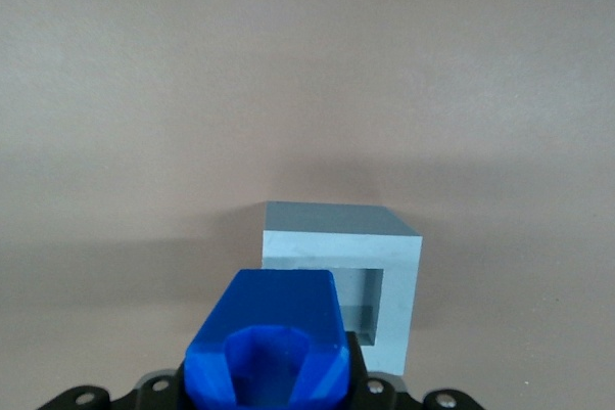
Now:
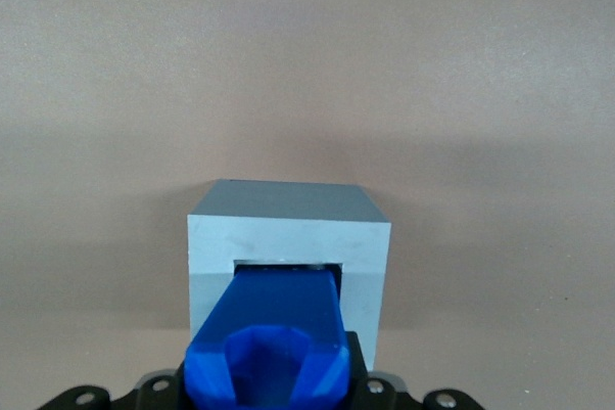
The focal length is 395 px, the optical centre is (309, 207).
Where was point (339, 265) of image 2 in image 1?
[381, 270]
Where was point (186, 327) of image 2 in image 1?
hidden
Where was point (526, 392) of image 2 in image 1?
[526, 384]
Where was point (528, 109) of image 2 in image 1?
[521, 141]
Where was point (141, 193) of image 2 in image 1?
[198, 215]
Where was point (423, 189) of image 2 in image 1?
[436, 208]
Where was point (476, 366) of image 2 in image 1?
[483, 361]
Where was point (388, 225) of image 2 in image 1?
[420, 238]
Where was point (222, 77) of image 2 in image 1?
[270, 116]
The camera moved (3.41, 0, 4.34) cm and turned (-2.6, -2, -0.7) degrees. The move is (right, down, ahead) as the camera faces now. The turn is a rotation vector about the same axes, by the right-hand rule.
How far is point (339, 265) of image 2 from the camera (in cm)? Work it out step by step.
Same point in image 1: (381, 270)
Lens distortion: small
Corrected for the turn = (381, 270) rotated by (2.6, 2, 0.7) degrees = (394, 253)
Parallax in x = 394 - 339 = 55 px
Pixels from centre = 394 - 309 = 85 px
Depth = (focal length × move right - pixels from centre × move ahead) / parallax = (395 × 3.41 - 85 × 4.34) / 55 = (1346.95 - 368.9) / 55 = 978.05 / 55 = 17.8 cm
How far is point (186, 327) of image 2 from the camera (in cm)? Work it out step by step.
Same point in image 1: hidden, so can't triangulate
Depth by eye ≈ 27.2 cm
